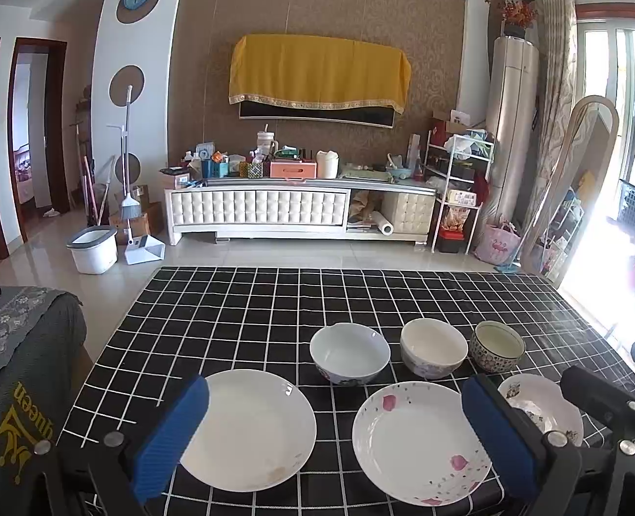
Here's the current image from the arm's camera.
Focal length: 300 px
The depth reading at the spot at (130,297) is 1.26m.
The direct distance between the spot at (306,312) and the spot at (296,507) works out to 0.37m.
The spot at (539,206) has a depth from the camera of 1.72m.
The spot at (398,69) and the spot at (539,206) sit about 1.38m from each other.
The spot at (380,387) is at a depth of 0.41m.
